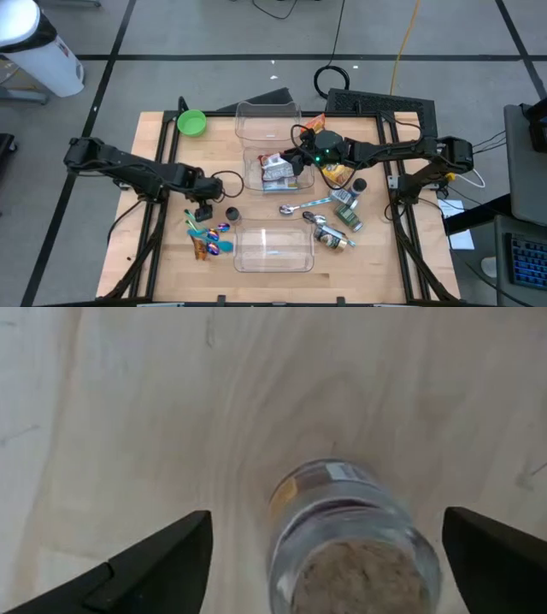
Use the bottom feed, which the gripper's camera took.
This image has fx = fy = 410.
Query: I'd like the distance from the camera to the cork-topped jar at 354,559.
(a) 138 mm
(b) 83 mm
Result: b
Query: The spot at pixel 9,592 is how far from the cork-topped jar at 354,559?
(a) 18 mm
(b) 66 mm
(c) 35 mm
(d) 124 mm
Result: d
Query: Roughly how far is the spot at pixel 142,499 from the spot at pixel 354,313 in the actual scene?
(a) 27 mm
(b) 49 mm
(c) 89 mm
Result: c
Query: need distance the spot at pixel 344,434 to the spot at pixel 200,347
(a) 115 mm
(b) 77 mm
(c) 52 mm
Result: c
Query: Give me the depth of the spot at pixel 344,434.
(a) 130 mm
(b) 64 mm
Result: a
